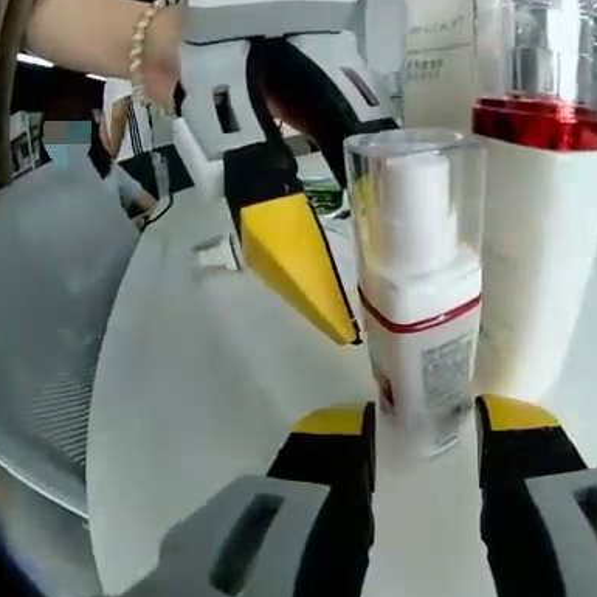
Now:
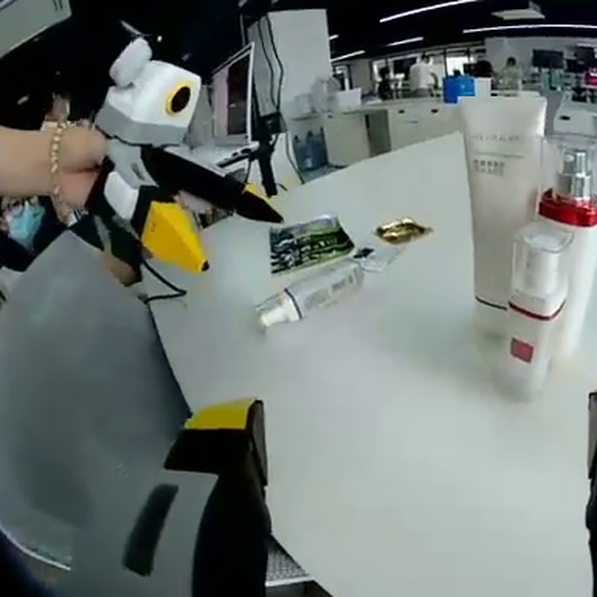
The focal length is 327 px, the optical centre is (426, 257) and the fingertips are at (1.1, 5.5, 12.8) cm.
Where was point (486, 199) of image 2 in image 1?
[418, 120]
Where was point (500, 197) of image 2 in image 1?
[435, 115]
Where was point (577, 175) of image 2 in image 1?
[537, 48]
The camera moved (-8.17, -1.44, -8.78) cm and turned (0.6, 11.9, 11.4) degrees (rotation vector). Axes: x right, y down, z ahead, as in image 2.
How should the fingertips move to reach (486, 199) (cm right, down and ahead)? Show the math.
Same point in image 1: (418, 120)
Lens distortion: small
With the camera's turn undone = (418, 120) rotated by (-0.6, -11.9, -11.4) degrees = (321, 130)
Disparity in x = 321 − 486 = -165 px
Pixels from centre = 321 − 426 = -105 px
Depth = (focal length × move right − pixels from centre × move ahead) / disparity = (327 × (-8.17) − (-105) × (-8.78)) / (-165) = (-2671.59 − 921.9) / (-165) = -3593.49 / (-165) = 21.8 cm
Right of the camera = (x − centre x) × depth / focal length = (486 − 426) × 21.8 / 327 = 4.0 cm
Down from the camera = (y − centre y) × depth / focal length = (199 − 257) × 21.8 / 327 = -3.9 cm
Offset = (right, down, depth) − fingertips = (4.0, -3.9, 21.8) − (1.1, 5.5, 12.8) = (2.9, -9.4, 9.0) cm
Would closing now pinch that exact spot? no
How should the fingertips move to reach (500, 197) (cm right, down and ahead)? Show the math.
Same point in image 1: (435, 115)
Lens distortion: small
With the camera's turn undone = (435, 115) rotated by (-0.6, -11.9, -11.4) degrees = (338, 123)
Disparity in x = 338 − 500 = -162 px
Pixels from centre = 338 − 426 = -88 px
Depth = (focal length × move right − pixels from centre × move ahead) / disparity = (327 × (-8.17) − (-88) × (-8.78)) / (-162) = (-2671.59 − 772.64) / (-162) = -3444.23 / (-162) = 21.3 cm
Right of the camera ≈ 4.9 cm
Down from the camera ≈ -4.0 cm
Offset = (right, down, depth) − fingertips = (4.9, -4.0, 21.3) − (1.1, 5.5, 12.8) = (3.8, -9.5, 8.5) cm
Would closing now pinch that exact spot? no
